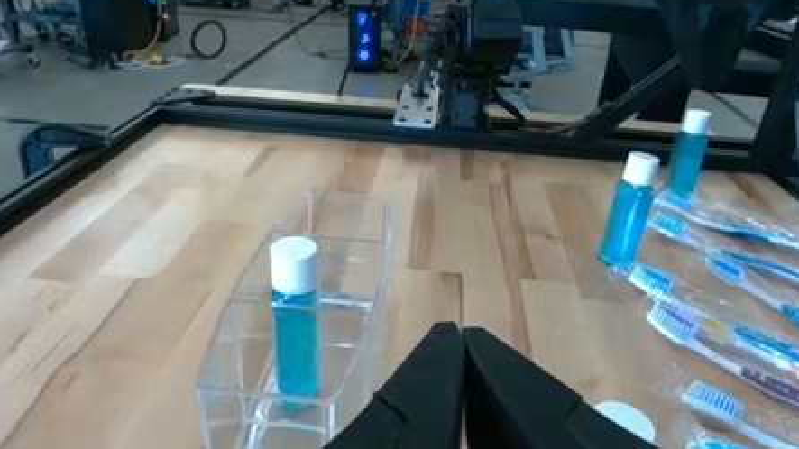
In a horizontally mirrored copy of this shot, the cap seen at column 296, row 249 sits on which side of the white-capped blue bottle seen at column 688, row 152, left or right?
Right
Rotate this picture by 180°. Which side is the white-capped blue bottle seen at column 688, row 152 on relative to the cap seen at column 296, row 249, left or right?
Left
